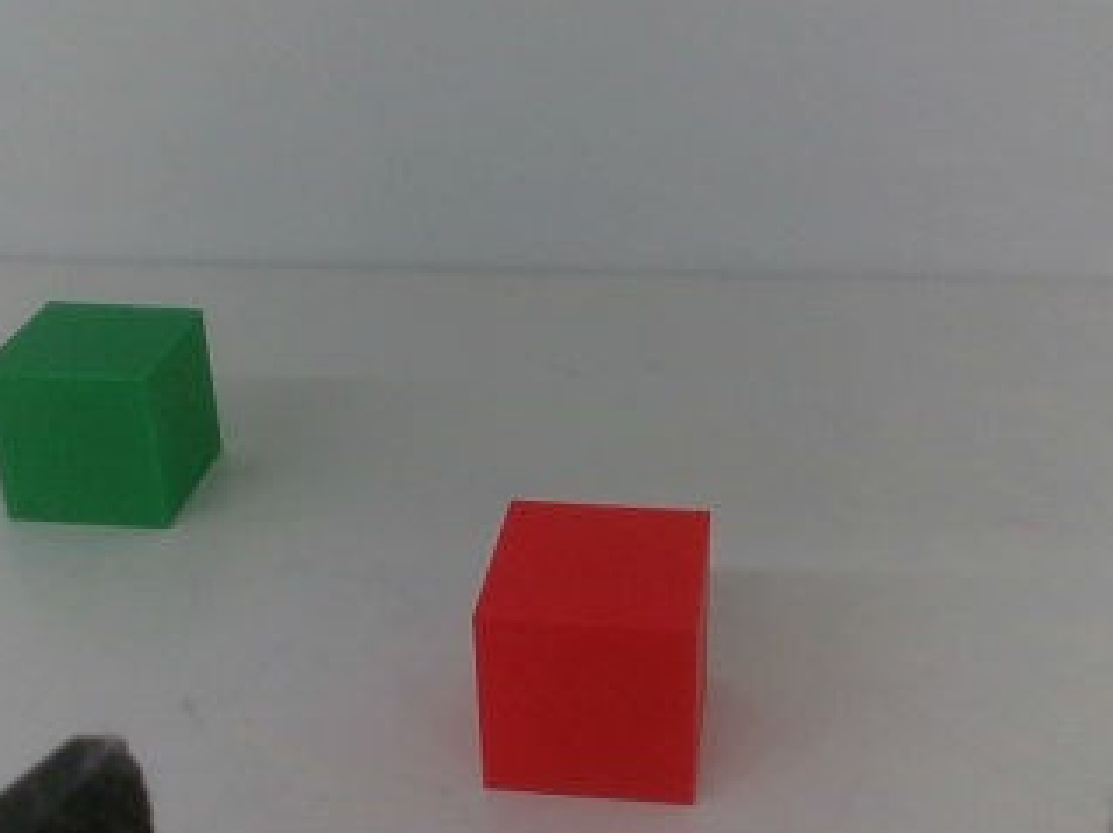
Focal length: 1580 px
Tell me the distance from the viewpoint to the red cube at pixel (x=596, y=586). [millimeters] Leave out the unit.
=> 358
How wide does the red cube at pixel (x=596, y=586) measure (millimeters)? Leave out the unit.
=> 52
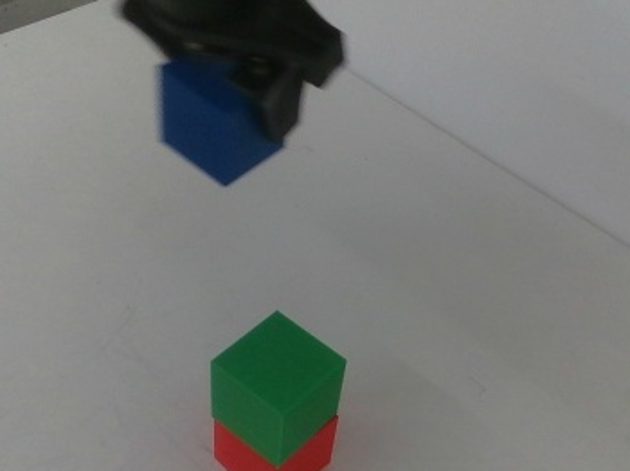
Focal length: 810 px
Tell me the distance from the viewpoint to the green cube at pixel (x=278, y=373). [millimeters] Leave out the unit.
=> 414
How wide does the green cube at pixel (x=278, y=373) measure (millimeters)? Leave out the unit.
=> 67
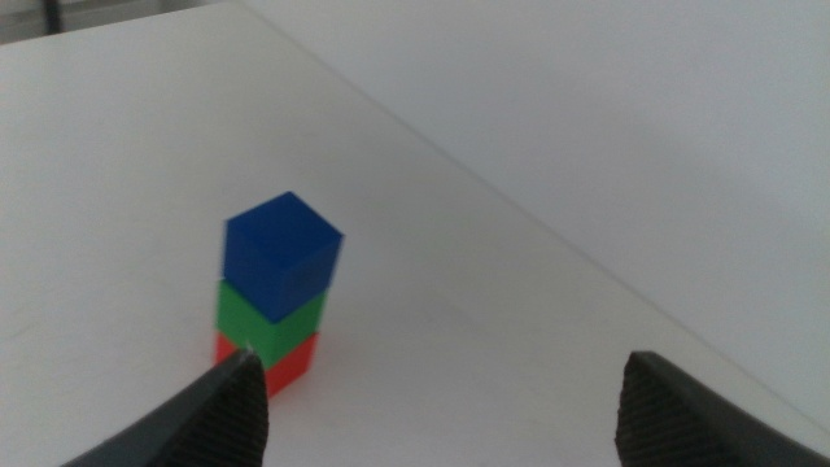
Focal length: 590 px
Tell me the distance from the viewpoint to the blue cube. [millimeters] Leave out the unit.
=> 349
How wide does the blue cube measure (millimeters)? Leave out the unit.
=> 73
